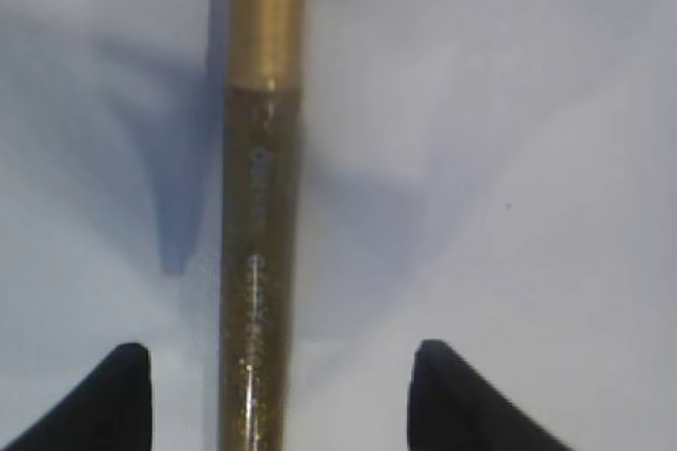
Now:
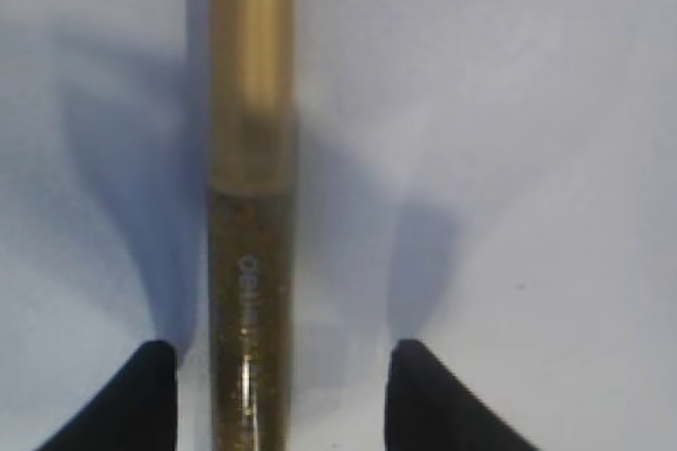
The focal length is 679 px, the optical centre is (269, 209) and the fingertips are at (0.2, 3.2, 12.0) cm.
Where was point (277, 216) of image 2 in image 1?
[286, 111]
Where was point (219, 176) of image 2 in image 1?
[235, 73]
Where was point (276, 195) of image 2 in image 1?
[285, 89]
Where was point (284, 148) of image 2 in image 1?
[295, 41]
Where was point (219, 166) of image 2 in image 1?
[235, 64]
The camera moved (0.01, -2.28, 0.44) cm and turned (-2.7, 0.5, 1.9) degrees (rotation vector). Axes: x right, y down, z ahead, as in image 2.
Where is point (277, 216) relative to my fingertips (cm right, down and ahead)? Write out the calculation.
Same point in image 1: (286, 111)
Lens distortion: small
With the camera's turn undone = (286, 111) rotated by (2.7, -0.5, -1.9) degrees = (276, 78)
Disparity in y = 78 - 216 = -138 px
Pixels from centre = 78 - 209 = -131 px
Depth = (focal length * move down - pixels from centre * move ahead) / disparity = (679 * (-2.28) - (-131) * 0.44) / (-138) = (-1548.12 - (-57.64)) / (-138) = -1490.48 / (-138) = 10.8 cm
Right of the camera = (x - centre x) * depth / focal length = (277 - 269) * 10.8 / 679 = 0.1 cm
Down from the camera = (y - centre y) * depth / focal length = (216 - 209) * 10.8 / 679 = 0.1 cm
Offset = (right, down, depth) - fingertips = (0.1, 0.1, 10.8) - (0.2, 3.2, 12.0) = (-0.1, -3.1, -1.2) cm
Is that point where the fingertips would close? no
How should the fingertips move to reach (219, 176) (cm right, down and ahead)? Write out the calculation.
Same point in image 1: (235, 73)
Lens distortion: small
With the camera's turn undone = (235, 73) rotated by (2.7, -0.5, -1.9) degrees = (224, 41)
Disparity in y = 41 - 176 = -135 px
Pixels from centre = 41 - 209 = -168 px
Depth = (focal length * move down - pixels from centre * move ahead) / disparity = (679 * (-2.28) - (-168) * 0.44) / (-135) = (-1548.12 - (-73.92)) / (-135) = -1474.2 / (-135) = 10.9 cm
Right of the camera = (x - centre x) * depth / focal length = (219 - 269) * 10.9 / 679 = -0.8 cm
Down from the camera = (y - centre y) * depth / focal length = (176 - 209) * 10.9 / 679 = -0.5 cm
Offset = (right, down, depth) - fingertips = (-0.8, -0.5, 10.9) - (0.2, 3.2, 12.0) = (-1.0, -3.7, -1.1) cm
Is that point where the fingertips would close? no
